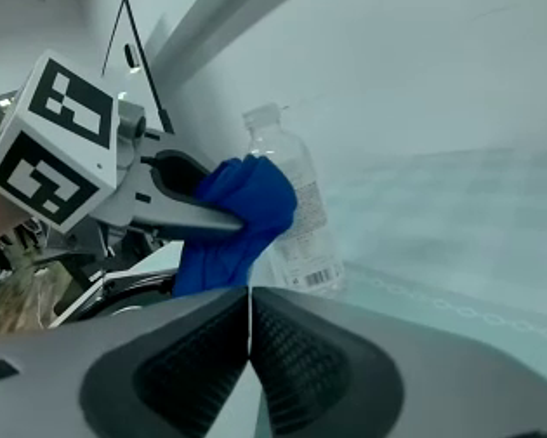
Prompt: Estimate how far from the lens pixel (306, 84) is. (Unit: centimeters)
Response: 77.8 cm

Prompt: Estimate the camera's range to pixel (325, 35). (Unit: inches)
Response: 25.1 in

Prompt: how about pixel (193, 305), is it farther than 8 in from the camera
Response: No

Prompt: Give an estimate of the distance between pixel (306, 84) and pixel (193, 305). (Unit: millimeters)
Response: 836 mm

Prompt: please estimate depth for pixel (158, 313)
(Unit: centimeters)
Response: 8.8 cm

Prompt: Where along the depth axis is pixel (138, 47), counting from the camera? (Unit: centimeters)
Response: 86.4 cm

